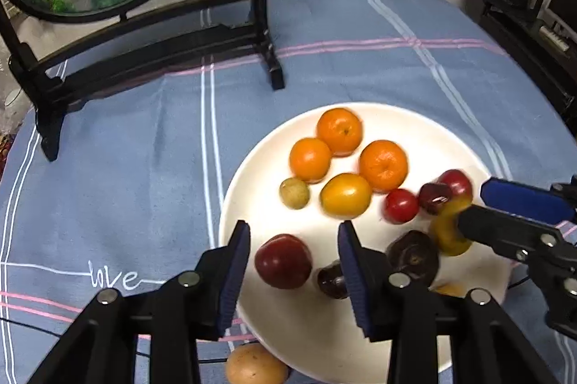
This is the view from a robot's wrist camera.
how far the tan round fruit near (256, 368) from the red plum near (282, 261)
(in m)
0.082 meters.
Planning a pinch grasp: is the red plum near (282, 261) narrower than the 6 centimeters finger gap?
Yep.
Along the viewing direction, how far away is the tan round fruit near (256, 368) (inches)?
5.8 inches.
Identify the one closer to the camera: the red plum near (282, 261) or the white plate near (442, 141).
The red plum.
